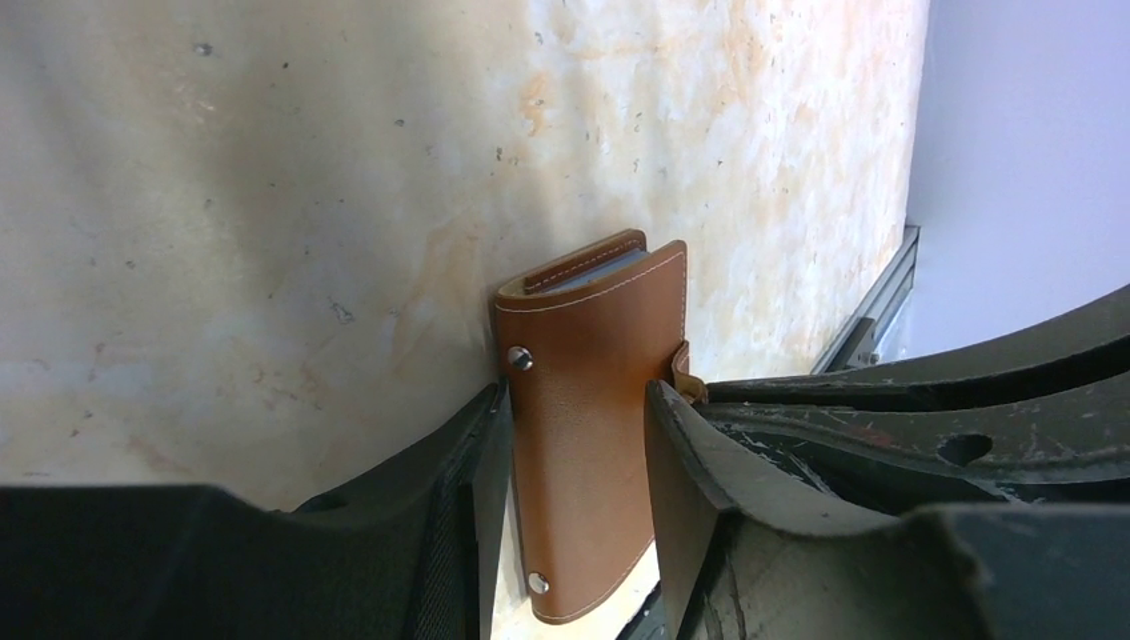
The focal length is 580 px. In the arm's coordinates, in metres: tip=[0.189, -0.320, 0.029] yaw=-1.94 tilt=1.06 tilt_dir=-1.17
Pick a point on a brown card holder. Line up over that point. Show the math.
Brown card holder: pixel (590, 332)
Spot straight below the gripper: (562, 391)
Gap right in the image ≈ 0.008 m
Gap up in the image ≈ 0.015 m
Image right, in the arm's axes = (cos(yaw), sin(yaw)) = (cos(-1.94), sin(-1.94)) = (-0.361, -0.933)
Image up, in the arm's axes = (-sin(yaw), cos(yaw)) = (0.933, -0.361)
Move = gap right * image right + gap up * image up = 0.008 * (-0.361, -0.933) + 0.015 * (0.933, -0.361) = (0.011, -0.013) m
Target = tip + move = (0.189, -0.320) + (0.011, -0.013) = (0.200, -0.333) m
Distance to move = sqrt(0.011^2 + (-0.013)^2) = 0.017 m
Lined up to begin with (within 0.02 m)? 0.017 < 0.02, so yes
